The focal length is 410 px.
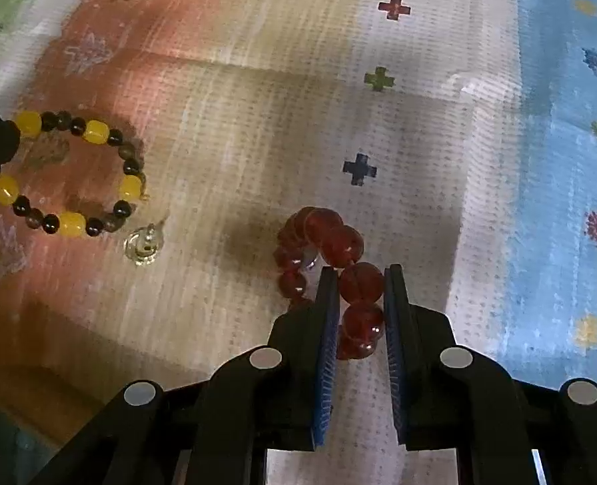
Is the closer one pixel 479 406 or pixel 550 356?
pixel 479 406

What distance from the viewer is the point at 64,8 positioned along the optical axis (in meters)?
0.241

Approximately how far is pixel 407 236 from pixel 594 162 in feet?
0.407

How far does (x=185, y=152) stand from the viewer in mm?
210

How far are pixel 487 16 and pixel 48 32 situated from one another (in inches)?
12.43

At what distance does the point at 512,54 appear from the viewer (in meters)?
0.206

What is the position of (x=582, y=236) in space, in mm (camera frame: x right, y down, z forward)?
(149, 1, 180)

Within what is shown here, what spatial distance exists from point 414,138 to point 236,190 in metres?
0.094

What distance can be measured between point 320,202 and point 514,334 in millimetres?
114

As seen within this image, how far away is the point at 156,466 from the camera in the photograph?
0.213 feet

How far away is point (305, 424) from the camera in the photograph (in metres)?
0.072

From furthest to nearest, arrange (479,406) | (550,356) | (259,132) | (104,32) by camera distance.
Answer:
1. (104,32)
2. (259,132)
3. (550,356)
4. (479,406)

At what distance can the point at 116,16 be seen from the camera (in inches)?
9.28

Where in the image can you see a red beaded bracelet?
(326,245)

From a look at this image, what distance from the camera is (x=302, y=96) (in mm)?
211

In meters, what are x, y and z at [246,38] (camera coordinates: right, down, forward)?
(-0.035, -0.120, 0.224)

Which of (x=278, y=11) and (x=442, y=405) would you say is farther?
(x=278, y=11)

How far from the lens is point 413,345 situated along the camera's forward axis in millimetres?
86
